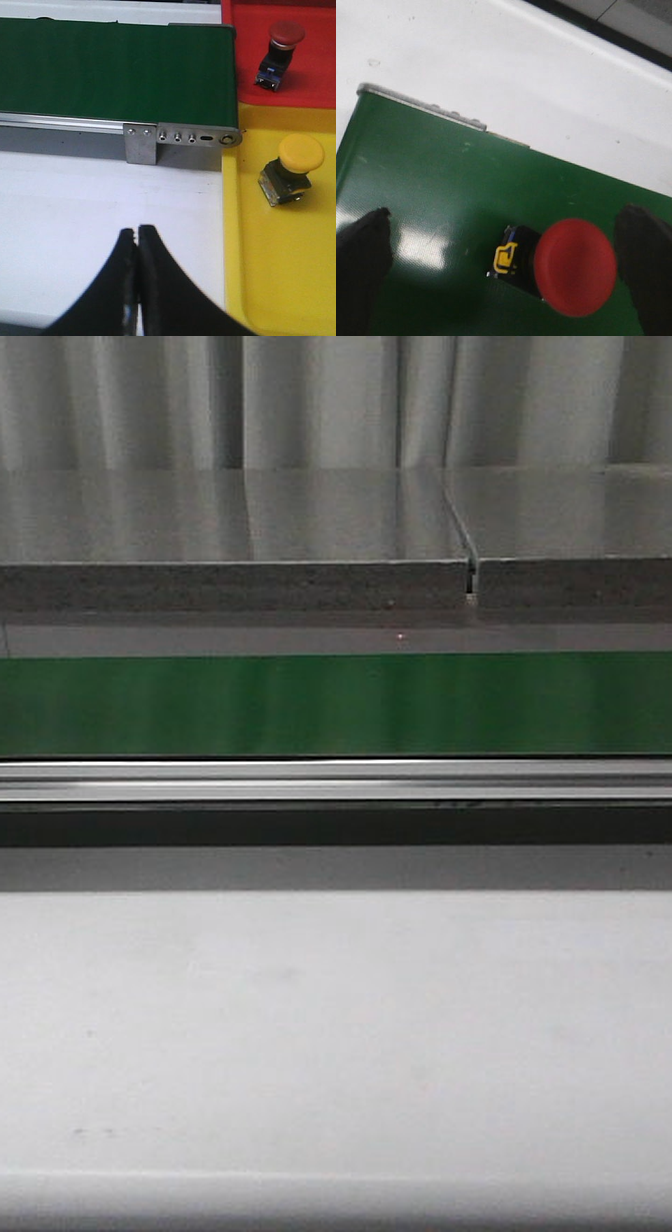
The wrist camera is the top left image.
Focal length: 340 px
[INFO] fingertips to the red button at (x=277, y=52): 0.357 m.
